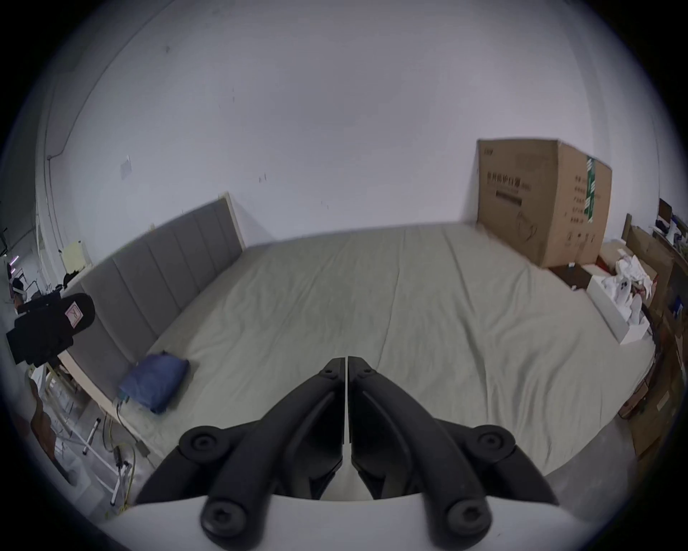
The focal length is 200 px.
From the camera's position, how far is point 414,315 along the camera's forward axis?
50.4 cm

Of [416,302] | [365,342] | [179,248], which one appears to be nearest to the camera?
[365,342]

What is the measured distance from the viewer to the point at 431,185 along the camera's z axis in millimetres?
1012

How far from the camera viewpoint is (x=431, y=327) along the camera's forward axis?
457 mm

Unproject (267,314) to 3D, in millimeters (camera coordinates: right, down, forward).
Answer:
(-237, 120, 594)

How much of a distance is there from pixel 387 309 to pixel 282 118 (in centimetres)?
110.4

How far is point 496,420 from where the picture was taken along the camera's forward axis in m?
0.230

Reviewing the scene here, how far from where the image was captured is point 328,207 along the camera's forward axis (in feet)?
3.700

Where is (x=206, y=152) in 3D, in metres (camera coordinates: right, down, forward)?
(-0.878, -0.792, 0.953)

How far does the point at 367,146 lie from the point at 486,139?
677 mm

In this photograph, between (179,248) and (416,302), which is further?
(179,248)

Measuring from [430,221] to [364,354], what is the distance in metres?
0.972

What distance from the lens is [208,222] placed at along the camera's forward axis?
2.962ft

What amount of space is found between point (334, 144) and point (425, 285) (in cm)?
85.8

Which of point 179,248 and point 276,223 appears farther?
point 276,223

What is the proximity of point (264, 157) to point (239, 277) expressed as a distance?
69.4cm

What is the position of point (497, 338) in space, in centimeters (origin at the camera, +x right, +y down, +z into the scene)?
(36.3, 14.8, 37.6)

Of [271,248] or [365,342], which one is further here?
[271,248]

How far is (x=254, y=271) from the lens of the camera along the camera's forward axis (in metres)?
0.888

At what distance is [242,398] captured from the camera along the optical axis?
35.3 cm

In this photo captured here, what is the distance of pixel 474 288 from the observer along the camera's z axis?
0.543m

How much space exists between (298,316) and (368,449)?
20.49 inches

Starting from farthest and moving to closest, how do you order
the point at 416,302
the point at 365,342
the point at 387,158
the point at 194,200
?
the point at 194,200, the point at 387,158, the point at 416,302, the point at 365,342
